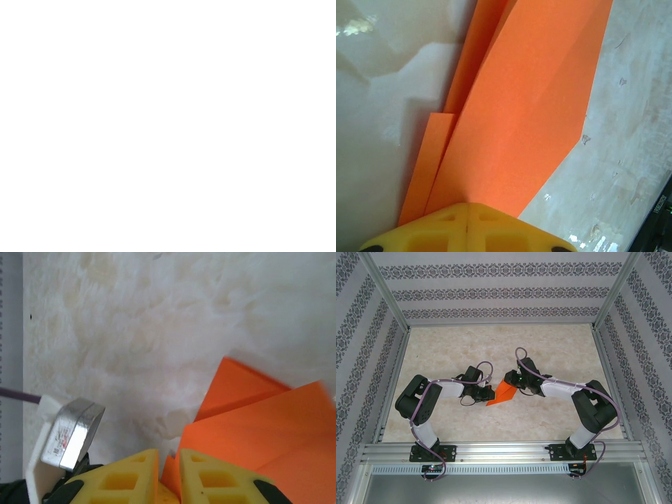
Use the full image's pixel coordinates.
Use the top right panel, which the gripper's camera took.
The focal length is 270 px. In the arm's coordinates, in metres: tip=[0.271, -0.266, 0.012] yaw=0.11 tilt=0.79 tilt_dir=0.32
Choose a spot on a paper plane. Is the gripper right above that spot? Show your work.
Paper plane: at (524, 102)
Going straight down, the gripper lands at: (464, 215)
Offset right in the picture: about 0.028 m
Offset up in the picture: about 0.036 m
Picture right, in the arm's axes = (cos(yaw), sin(yaw)) = (cos(0.11), sin(0.11)) = (0.994, 0.110)
Picture up, in the arm's axes = (-sin(yaw), cos(yaw)) = (-0.110, 0.994)
Move = offset right * picture right + offset up * picture up = 0.028 * (0.994, 0.110) + 0.036 * (-0.110, 0.994) = (0.024, 0.039) m
New position = tip + move = (0.271, -0.266) + (0.024, 0.039) = (0.295, -0.227) m
Distance to move = sqrt(0.024^2 + 0.039^2) = 0.046 m
Lined up (within 0.02 m)? 0.046 >= 0.02, so no
